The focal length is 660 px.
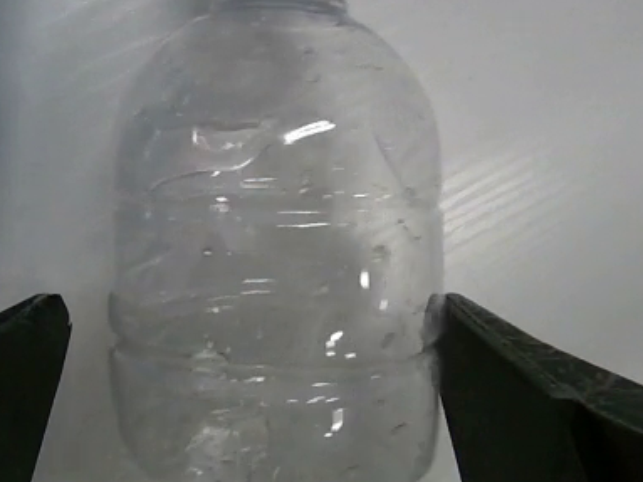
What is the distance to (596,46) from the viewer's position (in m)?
0.18

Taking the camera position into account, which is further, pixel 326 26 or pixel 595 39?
pixel 595 39

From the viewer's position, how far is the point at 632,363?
19.4cm

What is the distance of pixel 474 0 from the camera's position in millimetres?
164

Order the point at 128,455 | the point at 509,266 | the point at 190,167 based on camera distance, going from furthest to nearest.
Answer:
1. the point at 509,266
2. the point at 128,455
3. the point at 190,167

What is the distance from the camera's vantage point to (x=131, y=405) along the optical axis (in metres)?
0.14

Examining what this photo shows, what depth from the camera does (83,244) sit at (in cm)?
14.7

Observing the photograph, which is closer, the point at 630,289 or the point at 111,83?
the point at 111,83

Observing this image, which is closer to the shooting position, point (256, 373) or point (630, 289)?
point (256, 373)

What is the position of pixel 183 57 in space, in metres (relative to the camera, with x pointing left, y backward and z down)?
(0.031, -0.144, -0.041)

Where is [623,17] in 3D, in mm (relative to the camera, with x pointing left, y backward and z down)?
(-79, -177, -58)

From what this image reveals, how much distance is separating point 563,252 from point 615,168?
1.05 inches

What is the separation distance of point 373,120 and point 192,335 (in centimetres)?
6.3

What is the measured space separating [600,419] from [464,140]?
10.1 centimetres

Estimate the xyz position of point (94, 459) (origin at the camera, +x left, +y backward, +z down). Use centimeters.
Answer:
(5.5, -15.5, 5.3)

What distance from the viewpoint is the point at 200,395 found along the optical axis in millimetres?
138

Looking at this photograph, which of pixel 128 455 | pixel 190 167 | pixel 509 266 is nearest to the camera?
pixel 190 167

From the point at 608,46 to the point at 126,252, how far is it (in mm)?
134

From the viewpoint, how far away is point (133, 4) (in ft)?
0.47

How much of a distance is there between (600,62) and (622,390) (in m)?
0.11

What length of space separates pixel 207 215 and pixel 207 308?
0.02 metres

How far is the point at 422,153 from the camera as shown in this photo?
0.16 metres

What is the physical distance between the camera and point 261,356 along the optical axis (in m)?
0.14
